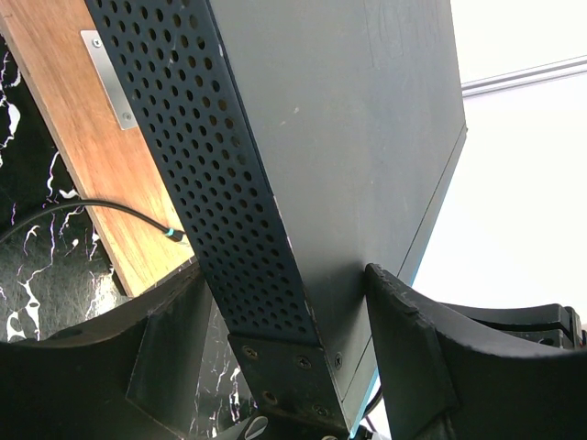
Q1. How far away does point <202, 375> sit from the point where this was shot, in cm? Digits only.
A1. 48

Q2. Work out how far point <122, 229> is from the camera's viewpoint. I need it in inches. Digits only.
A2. 15

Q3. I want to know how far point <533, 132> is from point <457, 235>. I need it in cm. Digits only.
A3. 29

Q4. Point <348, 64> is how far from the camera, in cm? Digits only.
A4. 15

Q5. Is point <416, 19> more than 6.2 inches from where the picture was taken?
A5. yes

